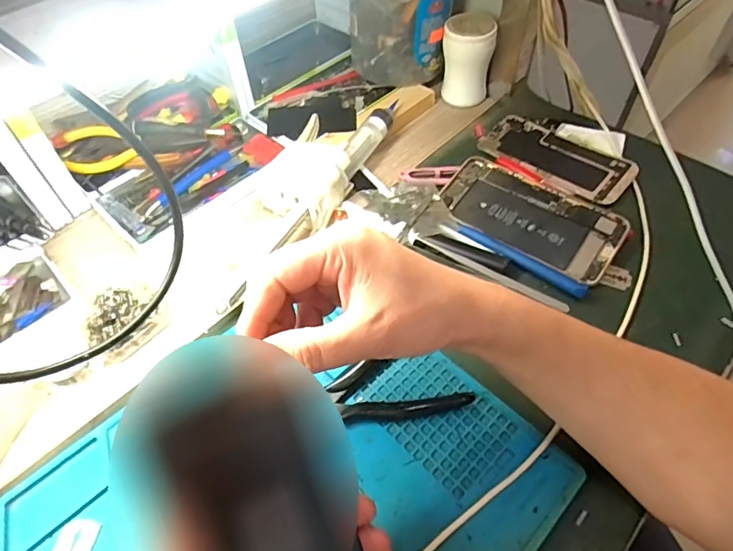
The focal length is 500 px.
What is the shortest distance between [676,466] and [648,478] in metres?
0.017

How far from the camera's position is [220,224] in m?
0.442

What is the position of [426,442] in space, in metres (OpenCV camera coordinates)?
(0.040, 0.109, 0.331)

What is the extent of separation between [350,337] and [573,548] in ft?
0.618

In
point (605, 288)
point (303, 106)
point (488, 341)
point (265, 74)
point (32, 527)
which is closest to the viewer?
point (488, 341)

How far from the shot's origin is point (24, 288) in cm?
41.9

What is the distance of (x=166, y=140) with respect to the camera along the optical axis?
0.486m

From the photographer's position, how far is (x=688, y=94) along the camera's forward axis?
1941 mm

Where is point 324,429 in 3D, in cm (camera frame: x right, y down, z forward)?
(-2.8, 10.1, 33.0)

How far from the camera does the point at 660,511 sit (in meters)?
0.285

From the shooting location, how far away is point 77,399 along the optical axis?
36.4cm

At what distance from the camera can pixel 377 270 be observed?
246 mm

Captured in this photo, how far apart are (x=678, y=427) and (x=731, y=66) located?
2.173 m

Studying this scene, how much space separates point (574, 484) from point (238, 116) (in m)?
0.462

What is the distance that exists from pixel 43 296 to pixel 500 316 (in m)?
0.371

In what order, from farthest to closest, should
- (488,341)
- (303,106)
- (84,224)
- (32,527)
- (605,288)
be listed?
1. (303,106)
2. (84,224)
3. (605,288)
4. (32,527)
5. (488,341)

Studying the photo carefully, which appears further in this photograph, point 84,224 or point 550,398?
point 84,224

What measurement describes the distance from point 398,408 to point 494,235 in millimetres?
177

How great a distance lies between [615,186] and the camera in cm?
46.2

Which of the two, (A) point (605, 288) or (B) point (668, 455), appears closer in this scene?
(B) point (668, 455)

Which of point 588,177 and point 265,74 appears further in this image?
point 265,74

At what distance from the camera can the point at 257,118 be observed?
1.750 ft

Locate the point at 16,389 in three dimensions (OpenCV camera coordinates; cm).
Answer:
(-25.6, 8.3, 36.9)
